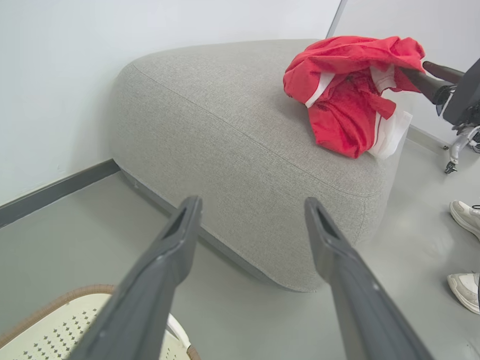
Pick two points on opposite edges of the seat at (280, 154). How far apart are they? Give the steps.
Actual size ≈ 52.0 cm
Edge pixels: (146, 55), (377, 226)
Size in pixels = √((377 − 146)² + (226 − 55)²) = 287 px
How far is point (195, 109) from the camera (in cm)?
42.3
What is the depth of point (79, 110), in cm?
51.2
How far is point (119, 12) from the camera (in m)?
0.461
